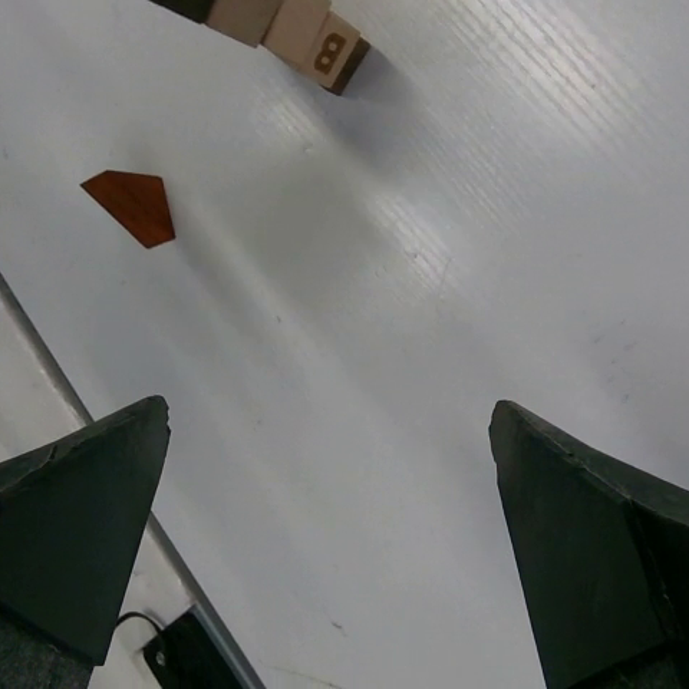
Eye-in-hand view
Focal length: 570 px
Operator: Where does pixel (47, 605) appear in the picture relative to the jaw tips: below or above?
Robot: below
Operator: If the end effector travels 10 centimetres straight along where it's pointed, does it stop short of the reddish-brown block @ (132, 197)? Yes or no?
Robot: yes
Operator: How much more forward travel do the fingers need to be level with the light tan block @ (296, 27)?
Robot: 17.4 centimetres
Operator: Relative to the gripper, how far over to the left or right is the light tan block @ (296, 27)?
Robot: left by 1.8 centimetres
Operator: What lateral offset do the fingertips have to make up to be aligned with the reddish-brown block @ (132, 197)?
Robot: left by 13.0 centimetres
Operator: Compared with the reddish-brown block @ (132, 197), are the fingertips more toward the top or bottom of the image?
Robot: bottom
